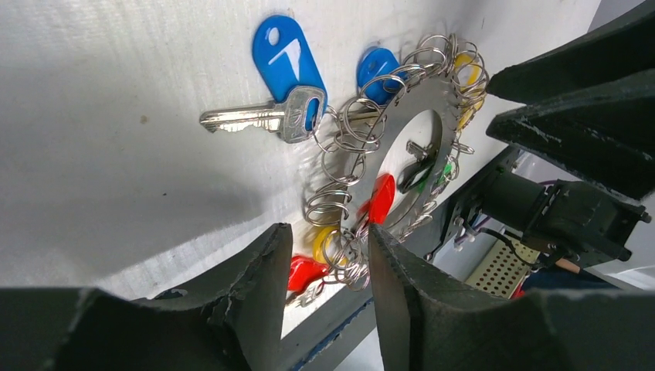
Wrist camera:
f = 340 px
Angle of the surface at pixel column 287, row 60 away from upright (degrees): 88
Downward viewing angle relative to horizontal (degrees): 35
